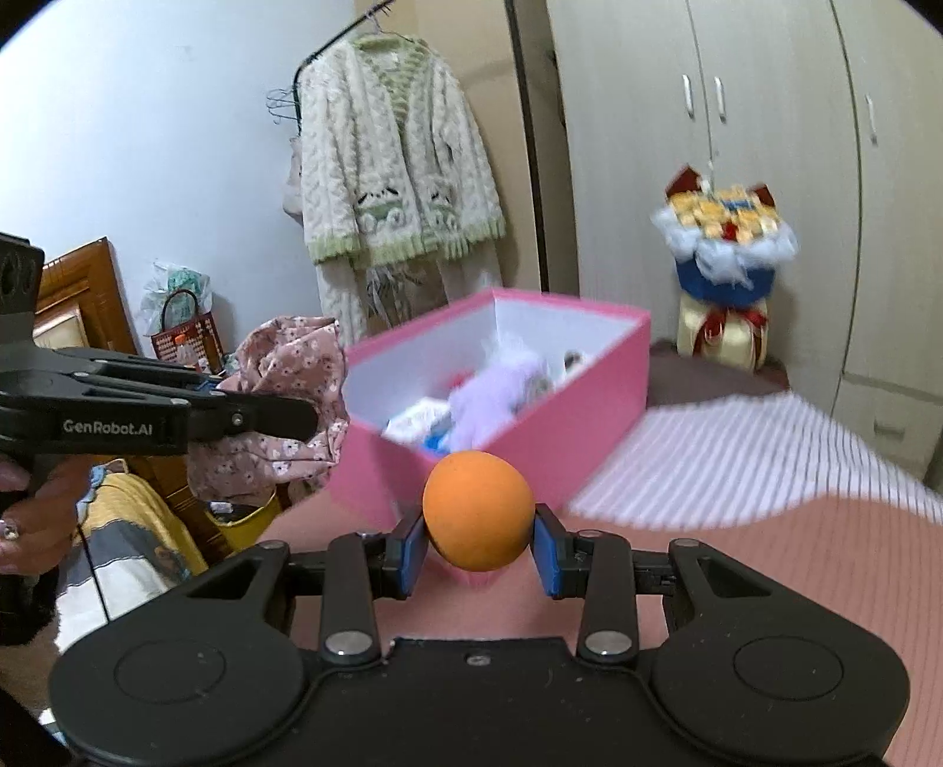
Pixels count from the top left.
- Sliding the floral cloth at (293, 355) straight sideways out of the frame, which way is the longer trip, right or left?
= right
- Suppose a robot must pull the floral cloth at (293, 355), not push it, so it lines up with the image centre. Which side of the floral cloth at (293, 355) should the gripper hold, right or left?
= right
